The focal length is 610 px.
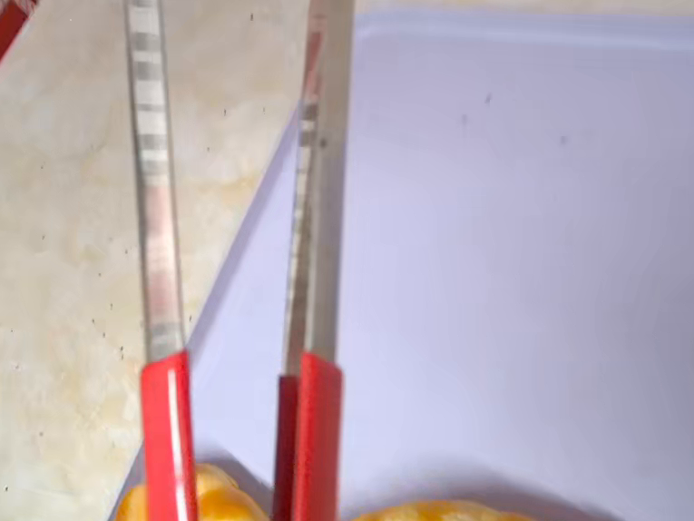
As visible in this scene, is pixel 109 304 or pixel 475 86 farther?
pixel 109 304

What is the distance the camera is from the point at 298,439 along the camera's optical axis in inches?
2.43

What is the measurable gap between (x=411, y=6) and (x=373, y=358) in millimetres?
205

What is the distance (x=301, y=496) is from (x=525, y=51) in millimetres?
330

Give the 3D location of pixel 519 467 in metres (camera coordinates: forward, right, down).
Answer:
(0.277, 0.071, 0.084)

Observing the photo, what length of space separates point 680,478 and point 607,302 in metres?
0.071

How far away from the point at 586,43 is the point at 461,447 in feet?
0.659

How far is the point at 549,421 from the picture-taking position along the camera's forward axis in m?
0.280

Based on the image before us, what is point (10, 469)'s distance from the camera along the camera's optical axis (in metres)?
0.372

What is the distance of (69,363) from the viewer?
38.7 cm

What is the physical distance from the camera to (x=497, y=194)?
0.326 metres

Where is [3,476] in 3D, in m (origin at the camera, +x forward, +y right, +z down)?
(0.372, -0.233, 0.137)

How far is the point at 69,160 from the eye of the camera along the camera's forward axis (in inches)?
18.24

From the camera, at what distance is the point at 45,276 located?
0.425 m

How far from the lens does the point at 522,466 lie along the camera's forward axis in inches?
10.89

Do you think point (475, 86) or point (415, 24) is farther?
point (415, 24)

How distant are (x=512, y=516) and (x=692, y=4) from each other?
24.3 cm

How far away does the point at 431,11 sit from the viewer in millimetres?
383

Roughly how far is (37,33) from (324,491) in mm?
612

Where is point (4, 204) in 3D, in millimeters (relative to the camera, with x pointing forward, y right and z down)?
(474, -291, -45)
